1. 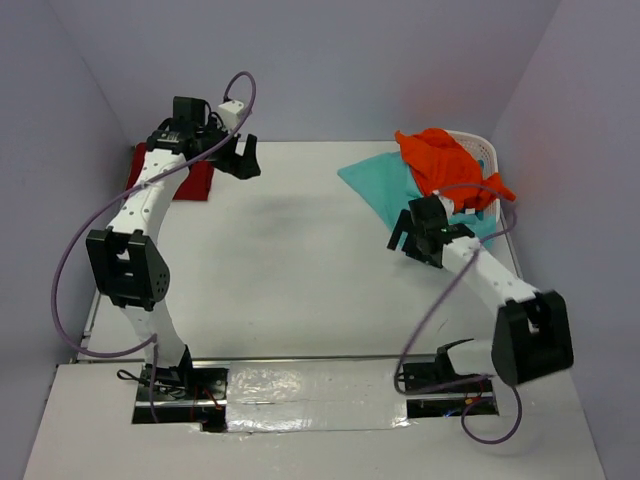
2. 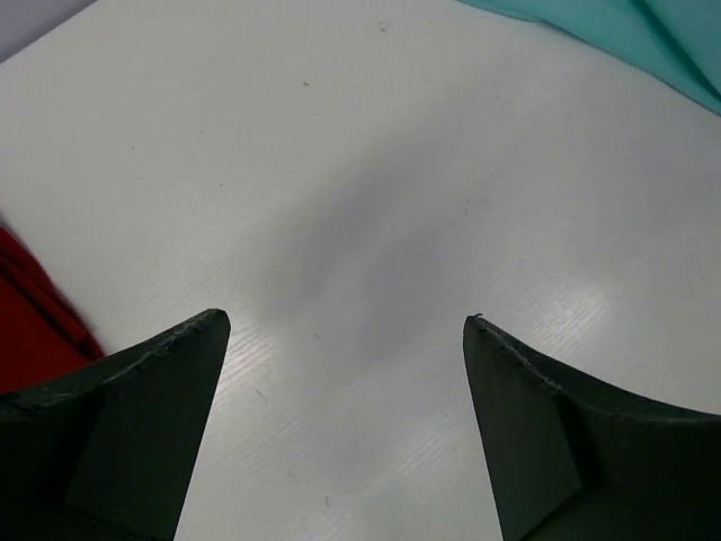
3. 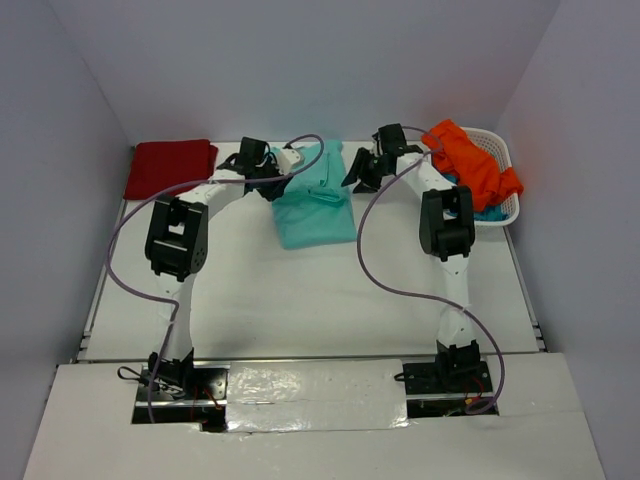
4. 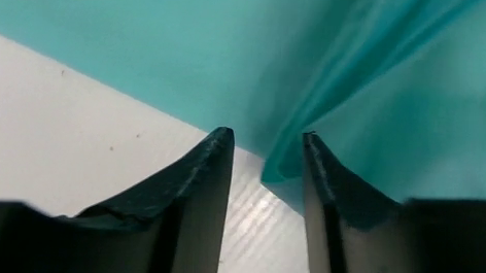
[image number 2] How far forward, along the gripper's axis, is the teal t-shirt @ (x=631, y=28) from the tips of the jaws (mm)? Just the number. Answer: 336
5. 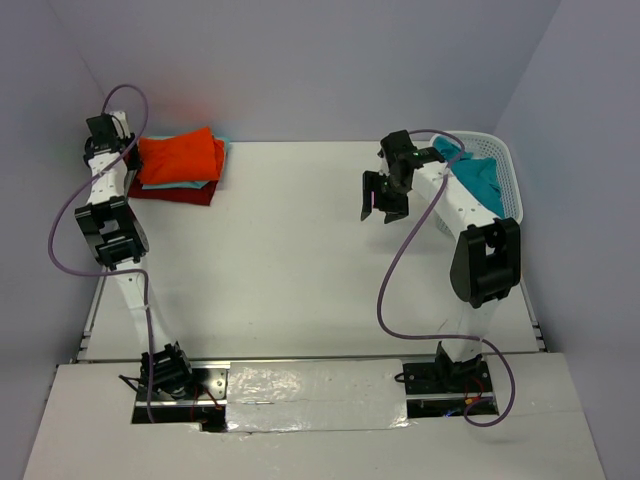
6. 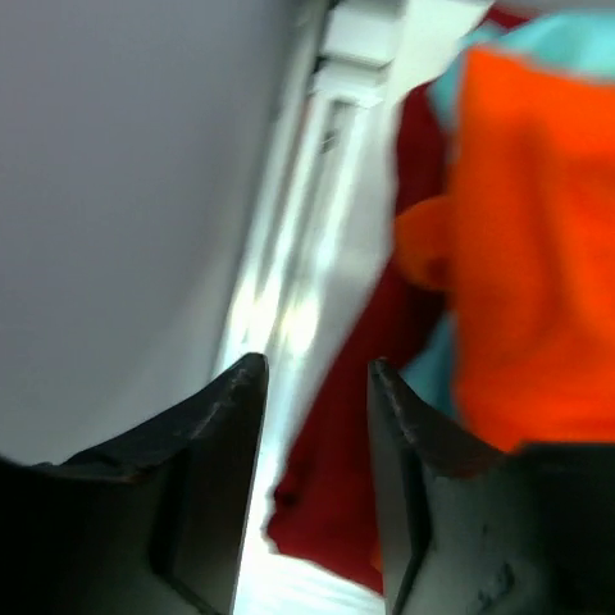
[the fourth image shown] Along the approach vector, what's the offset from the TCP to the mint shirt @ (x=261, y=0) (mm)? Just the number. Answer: 63
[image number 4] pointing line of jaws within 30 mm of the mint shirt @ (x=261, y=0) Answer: yes
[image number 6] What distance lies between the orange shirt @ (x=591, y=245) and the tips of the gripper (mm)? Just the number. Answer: 80
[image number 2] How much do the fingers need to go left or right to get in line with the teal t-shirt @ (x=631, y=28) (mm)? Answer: right 244
